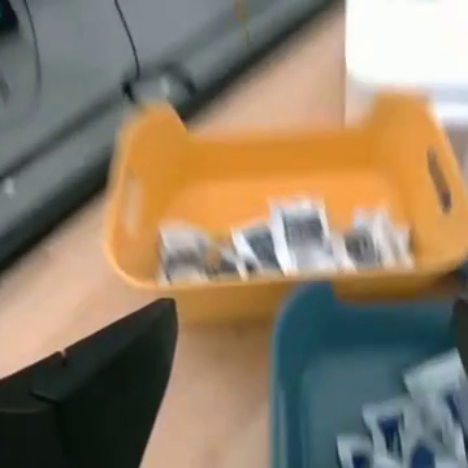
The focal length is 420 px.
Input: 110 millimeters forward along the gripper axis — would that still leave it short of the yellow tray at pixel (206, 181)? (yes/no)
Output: yes
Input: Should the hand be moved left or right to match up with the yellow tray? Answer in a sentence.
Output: To line up with the yellow tray, the gripper must shift left.
